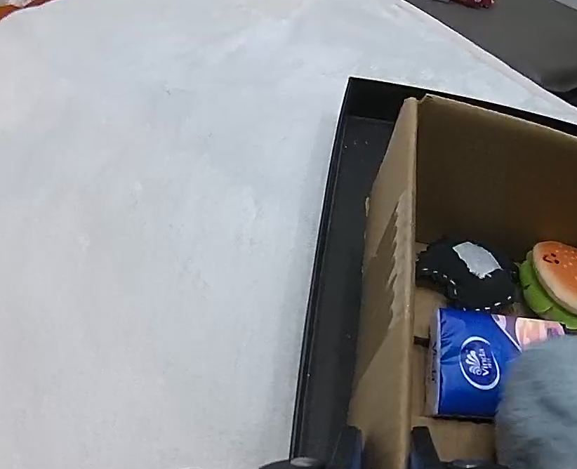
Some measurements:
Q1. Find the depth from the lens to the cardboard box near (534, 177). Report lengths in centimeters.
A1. I'd say 25.2 centimeters.

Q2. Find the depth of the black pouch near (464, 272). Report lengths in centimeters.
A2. I'd say 25.8 centimeters.

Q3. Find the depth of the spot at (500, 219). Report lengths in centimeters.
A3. I'd say 27.3 centimeters.

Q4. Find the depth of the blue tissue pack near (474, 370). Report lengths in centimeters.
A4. I'd say 21.8 centimeters.

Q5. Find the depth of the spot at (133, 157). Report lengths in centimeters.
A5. I'd say 35.1 centimeters.

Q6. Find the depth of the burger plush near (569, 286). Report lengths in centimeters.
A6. I'd say 24.0 centimeters.

